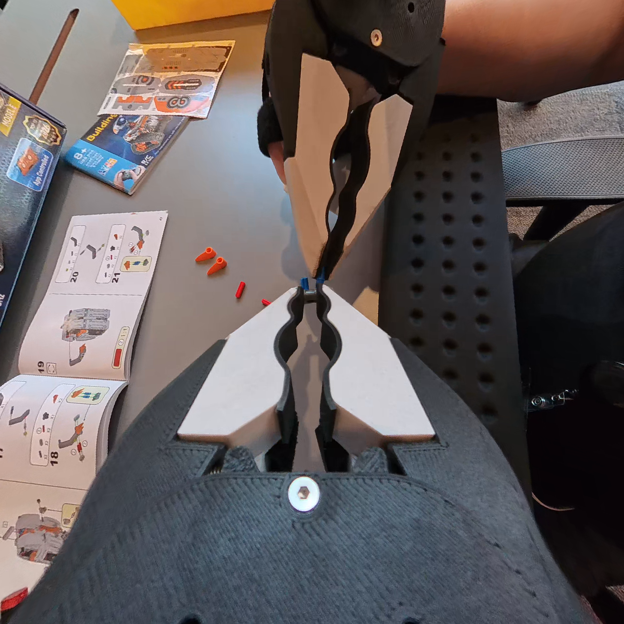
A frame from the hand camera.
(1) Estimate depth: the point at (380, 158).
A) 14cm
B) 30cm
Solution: A
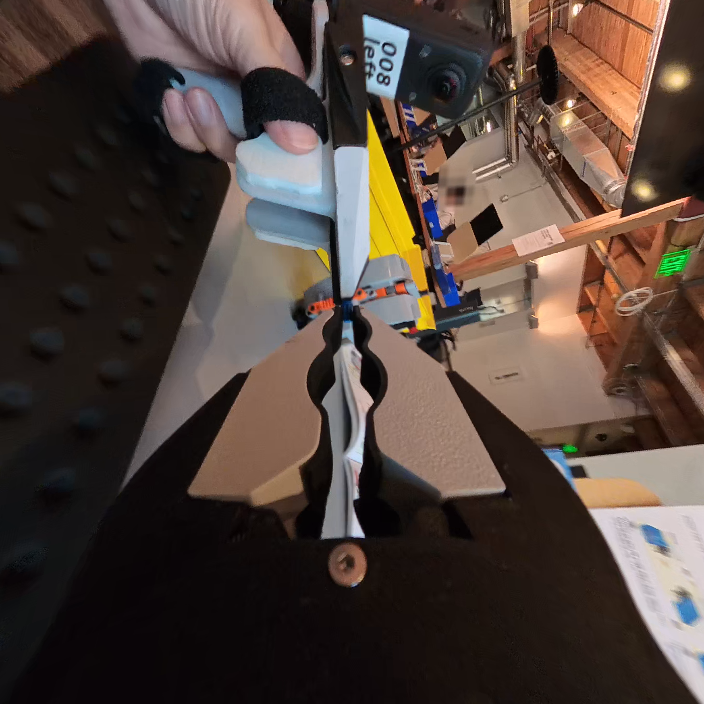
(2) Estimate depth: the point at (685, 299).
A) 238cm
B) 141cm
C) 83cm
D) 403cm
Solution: D
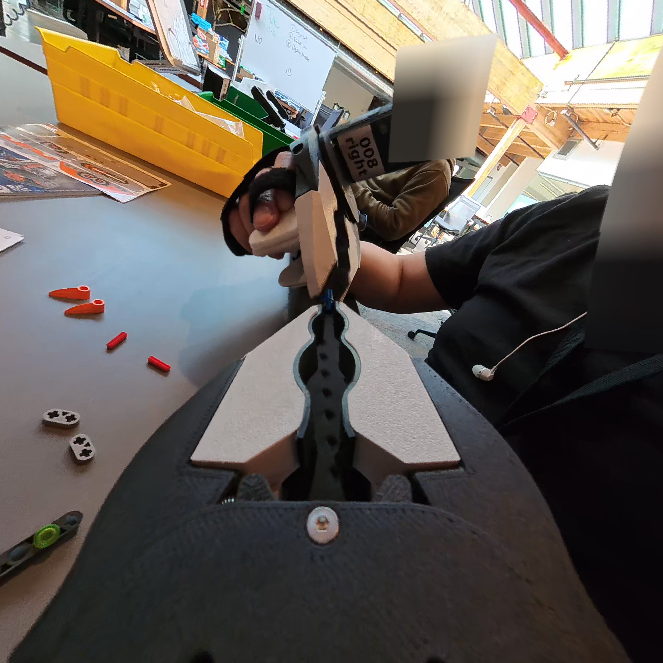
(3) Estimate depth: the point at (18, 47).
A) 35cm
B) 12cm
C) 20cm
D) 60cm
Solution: D
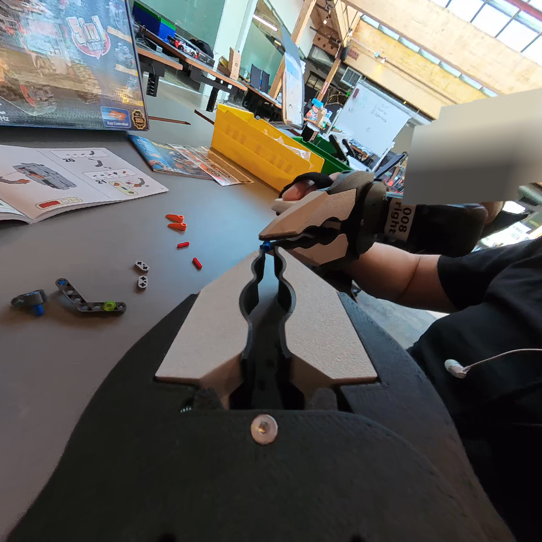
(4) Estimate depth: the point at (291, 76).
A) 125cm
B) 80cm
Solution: A
